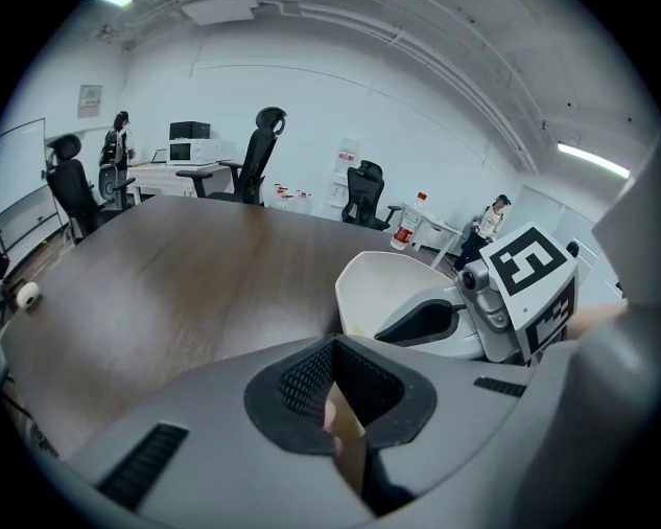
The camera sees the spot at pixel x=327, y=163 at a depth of 6.5 feet.
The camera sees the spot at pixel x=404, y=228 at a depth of 1.8 feet.
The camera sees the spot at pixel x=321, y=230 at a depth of 1.8 feet.
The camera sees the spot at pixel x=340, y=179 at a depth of 6.7 feet.
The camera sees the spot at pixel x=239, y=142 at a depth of 5.6 feet.
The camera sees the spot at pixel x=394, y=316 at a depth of 0.6 feet.
